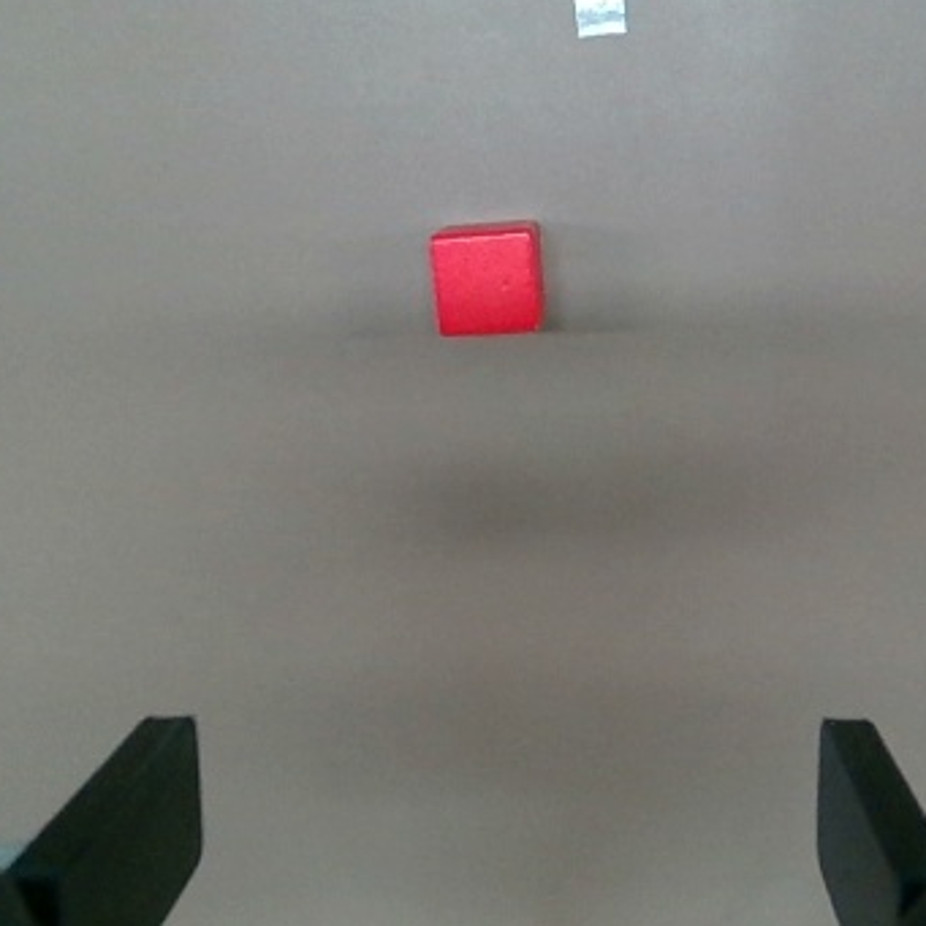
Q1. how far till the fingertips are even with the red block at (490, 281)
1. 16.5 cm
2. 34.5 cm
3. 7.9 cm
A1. 2

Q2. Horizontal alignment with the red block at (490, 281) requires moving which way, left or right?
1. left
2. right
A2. 1

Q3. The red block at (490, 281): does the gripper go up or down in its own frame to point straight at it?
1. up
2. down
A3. 1

